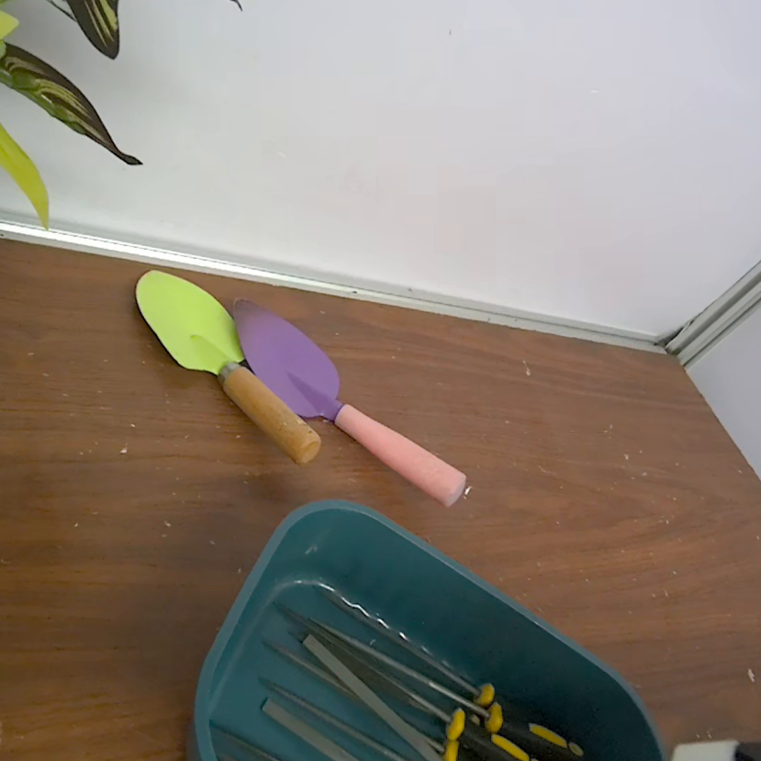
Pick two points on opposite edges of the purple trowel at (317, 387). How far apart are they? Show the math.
Real span ≈ 21.0 cm
Endpoints: (232, 312), (449, 505)
Span in pixels = √((449 - 232)² + (505 - 312)²) = 290 px
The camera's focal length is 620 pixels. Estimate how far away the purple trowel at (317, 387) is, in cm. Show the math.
Depth = focal length · real span / span in pixels = 620 · 21.0 / 290 = 44.9 cm
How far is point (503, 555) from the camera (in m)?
0.47
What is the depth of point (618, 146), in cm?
54.8
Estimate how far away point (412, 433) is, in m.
0.50
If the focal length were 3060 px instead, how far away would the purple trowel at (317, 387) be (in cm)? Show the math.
Depth = focal length · real span / span in pixels = 3060 · 21.0 / 290 = 221.6 cm
